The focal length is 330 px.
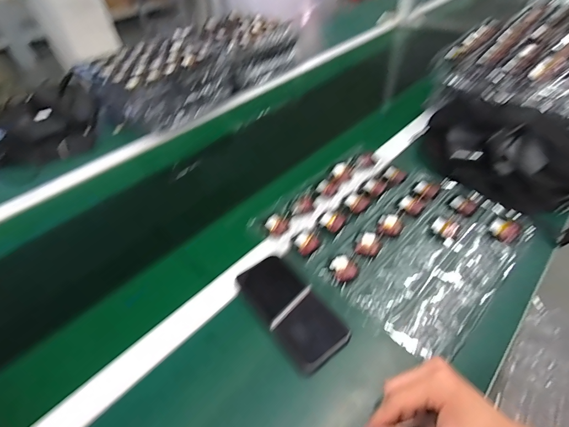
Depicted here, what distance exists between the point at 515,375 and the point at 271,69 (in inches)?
46.61

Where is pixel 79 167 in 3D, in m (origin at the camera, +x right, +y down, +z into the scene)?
(-0.459, -0.103, 0.735)

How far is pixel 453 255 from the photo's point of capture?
1.572ft

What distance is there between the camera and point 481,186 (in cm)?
57.3

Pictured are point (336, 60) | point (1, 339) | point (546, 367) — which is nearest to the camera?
point (1, 339)

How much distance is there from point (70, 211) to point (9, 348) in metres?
0.287

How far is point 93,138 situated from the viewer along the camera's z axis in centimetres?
79.3

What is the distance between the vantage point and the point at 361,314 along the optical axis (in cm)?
42.8

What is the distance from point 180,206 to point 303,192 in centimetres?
41.7

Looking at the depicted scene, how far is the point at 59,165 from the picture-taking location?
719mm

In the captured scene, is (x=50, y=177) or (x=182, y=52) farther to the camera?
(x=182, y=52)

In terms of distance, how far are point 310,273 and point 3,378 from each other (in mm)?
452

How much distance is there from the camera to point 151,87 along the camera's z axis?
713 millimetres

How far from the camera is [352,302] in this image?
1.445 ft

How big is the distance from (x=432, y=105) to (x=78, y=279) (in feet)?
2.745

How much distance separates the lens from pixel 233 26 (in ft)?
3.392

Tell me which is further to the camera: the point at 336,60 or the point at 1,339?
the point at 336,60

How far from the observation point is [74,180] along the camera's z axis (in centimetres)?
70.8

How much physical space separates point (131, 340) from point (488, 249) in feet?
2.251

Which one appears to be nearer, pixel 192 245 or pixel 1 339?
pixel 1 339

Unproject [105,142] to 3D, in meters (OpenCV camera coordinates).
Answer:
(-0.438, -0.174, 0.803)

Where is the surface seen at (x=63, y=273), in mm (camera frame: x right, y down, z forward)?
(-430, 117, 639)

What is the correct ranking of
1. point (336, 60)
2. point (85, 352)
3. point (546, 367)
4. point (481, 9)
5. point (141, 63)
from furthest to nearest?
point (481, 9), point (336, 60), point (546, 367), point (141, 63), point (85, 352)
